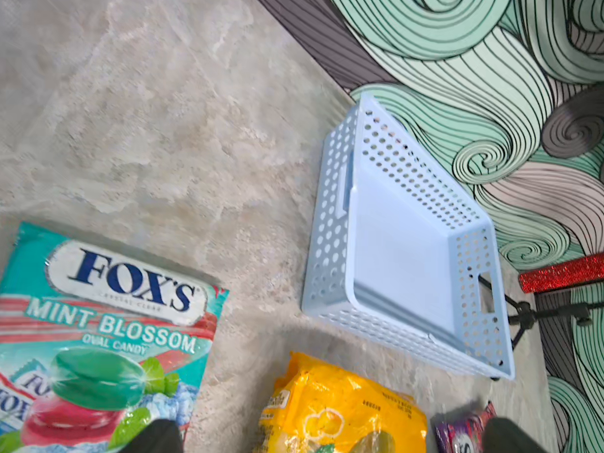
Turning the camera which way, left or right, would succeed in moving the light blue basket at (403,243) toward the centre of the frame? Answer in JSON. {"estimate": "right"}
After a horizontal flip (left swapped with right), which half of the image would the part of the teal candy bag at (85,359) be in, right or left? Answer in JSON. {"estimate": "right"}
